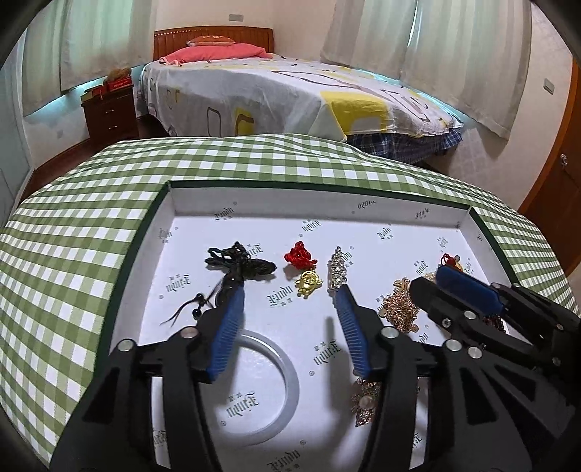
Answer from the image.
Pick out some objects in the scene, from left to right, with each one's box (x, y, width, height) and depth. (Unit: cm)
1. white box: [102, 180, 414, 292], 19.5 cm
2. bed: [139, 27, 323, 137], 42.1 cm
3. red pillow: [160, 43, 112, 21], 118.8 cm
4. black cord necklace: [160, 241, 116, 85], 14.2 cm
5. white bangle: [219, 330, 81, 118], 11.6 cm
6. red cord: [284, 241, 33, 29], 15.6 cm
7. gold pendant: [295, 270, 28, 29], 15.4 cm

